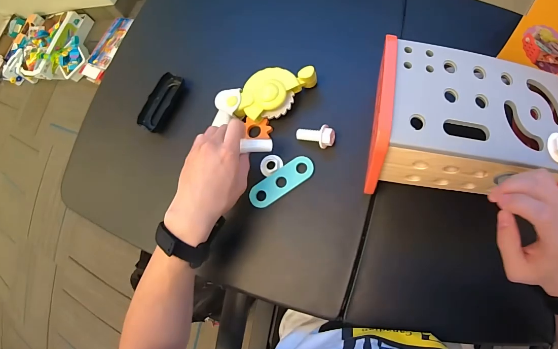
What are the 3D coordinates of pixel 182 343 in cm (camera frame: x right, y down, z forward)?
(-12.8, 22.2, 35.3)

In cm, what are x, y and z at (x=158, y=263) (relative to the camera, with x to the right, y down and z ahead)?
(-14.4, 10.7, 34.3)

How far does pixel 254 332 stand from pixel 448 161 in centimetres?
56.6

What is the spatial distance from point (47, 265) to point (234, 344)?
1.66 metres

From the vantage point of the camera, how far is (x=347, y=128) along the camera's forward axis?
448 mm

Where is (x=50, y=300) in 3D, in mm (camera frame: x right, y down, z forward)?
(-1349, 767, 1364)

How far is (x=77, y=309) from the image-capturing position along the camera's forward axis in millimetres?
1345

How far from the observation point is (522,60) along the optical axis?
0.36 meters

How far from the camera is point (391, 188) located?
41.8cm

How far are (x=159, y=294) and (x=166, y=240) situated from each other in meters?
0.07

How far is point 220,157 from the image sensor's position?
0.36 m

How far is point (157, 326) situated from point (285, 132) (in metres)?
0.33

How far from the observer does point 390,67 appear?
28.6 cm

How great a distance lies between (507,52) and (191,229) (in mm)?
540

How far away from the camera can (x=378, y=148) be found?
0.28m

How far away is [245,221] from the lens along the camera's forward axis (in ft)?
1.50

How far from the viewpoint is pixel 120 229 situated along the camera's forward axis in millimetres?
519
